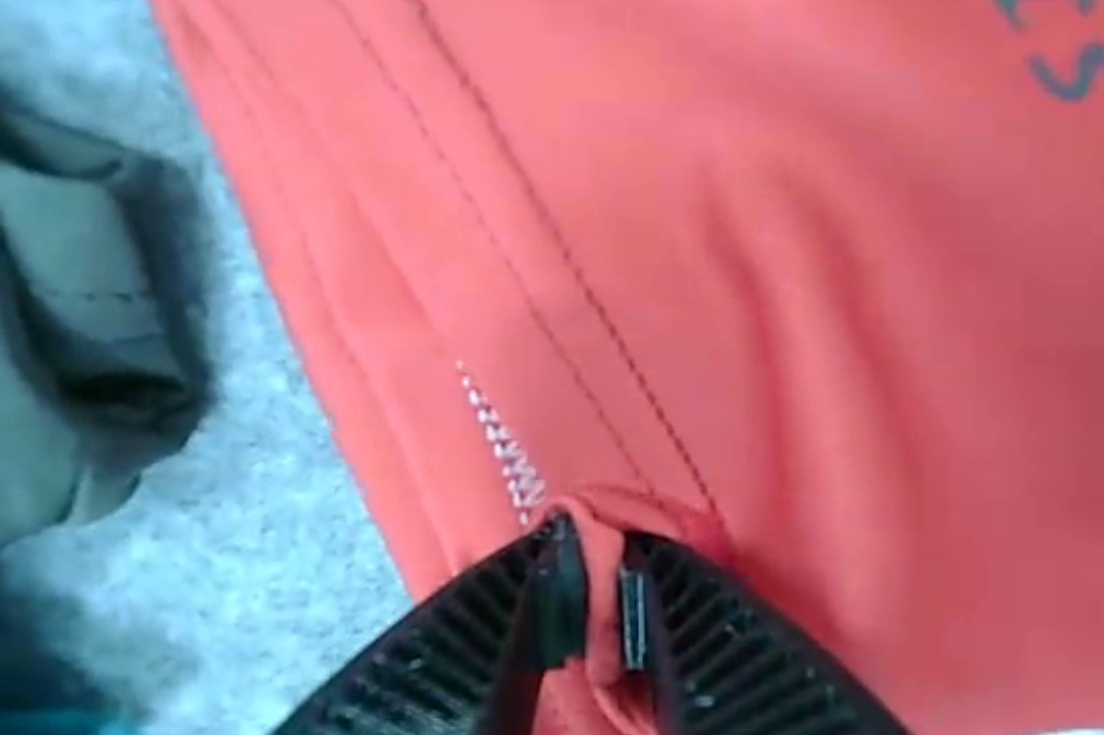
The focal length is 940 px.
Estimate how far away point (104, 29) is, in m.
0.102
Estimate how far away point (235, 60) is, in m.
0.103
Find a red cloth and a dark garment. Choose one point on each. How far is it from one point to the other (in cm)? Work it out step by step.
Red cloth: at (868, 233), depth ≈ 11.0 cm
Dark garment: at (97, 396), depth ≈ 10.6 cm
Gap across the image ≈ 9.0 cm
Depth gap = 11.0 − 10.6 = 0.4 cm
Straight-line distance = √(gap across the image² + depth gap²) = √(9.0² + 0.4²) = 9.0 cm
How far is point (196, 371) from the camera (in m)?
0.117
